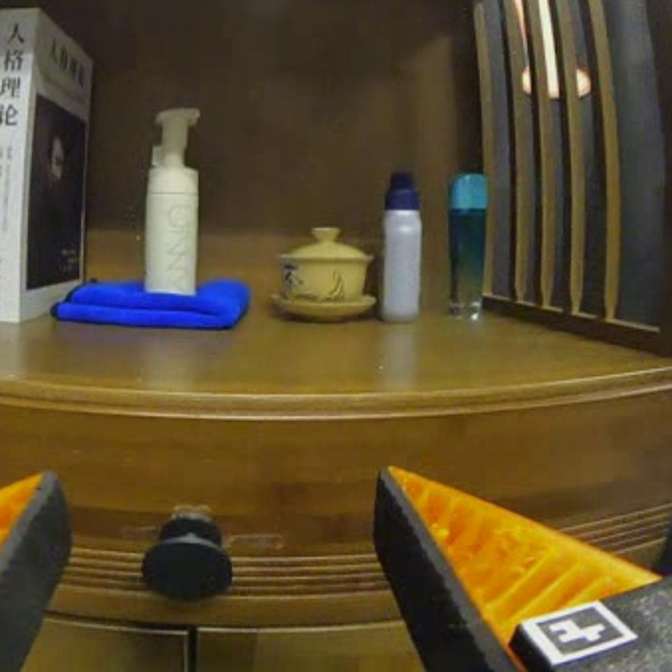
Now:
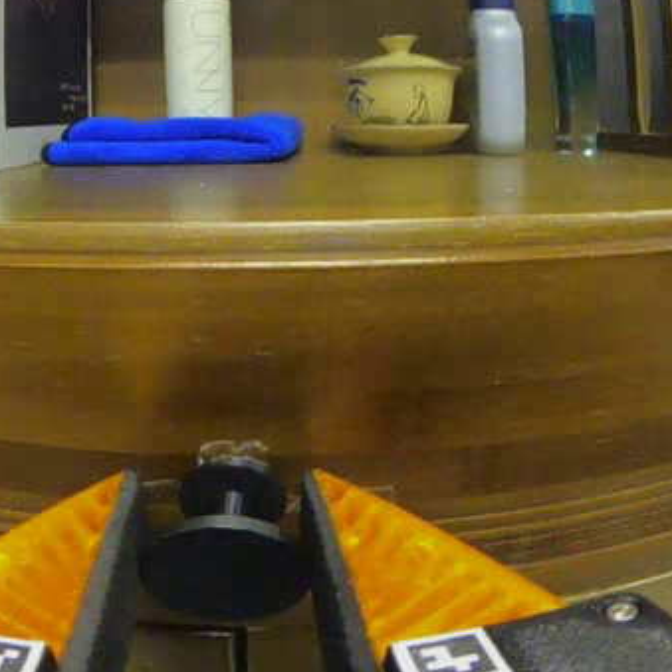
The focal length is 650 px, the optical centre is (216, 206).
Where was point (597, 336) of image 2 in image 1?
[408, 463]
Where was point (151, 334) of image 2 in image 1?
[151, 454]
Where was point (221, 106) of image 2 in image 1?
[187, 280]
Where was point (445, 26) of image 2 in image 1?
[368, 205]
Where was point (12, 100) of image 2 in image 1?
[31, 269]
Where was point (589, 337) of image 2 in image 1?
[403, 464]
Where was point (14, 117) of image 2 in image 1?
[32, 282]
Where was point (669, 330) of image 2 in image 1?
[458, 460]
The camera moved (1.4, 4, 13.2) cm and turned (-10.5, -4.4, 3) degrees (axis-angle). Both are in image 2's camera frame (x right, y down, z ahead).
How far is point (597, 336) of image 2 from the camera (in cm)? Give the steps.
Match in image 1: (408, 463)
Lens distortion: too large to triangulate
Depth by eye: about 14.9 cm
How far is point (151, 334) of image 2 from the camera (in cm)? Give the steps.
Match in image 1: (151, 454)
Lens distortion: too large to triangulate
Depth by eye: about 15.6 cm
